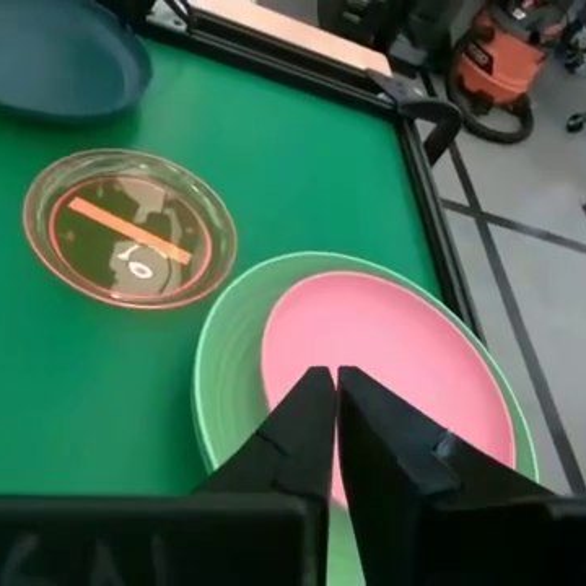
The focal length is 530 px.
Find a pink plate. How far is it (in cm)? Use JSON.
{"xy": [349, 319], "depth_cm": 40.7}
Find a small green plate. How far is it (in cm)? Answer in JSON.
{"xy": [230, 407], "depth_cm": 32.1}
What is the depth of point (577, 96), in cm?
366.6
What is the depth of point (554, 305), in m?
2.14
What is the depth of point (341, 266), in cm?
41.9
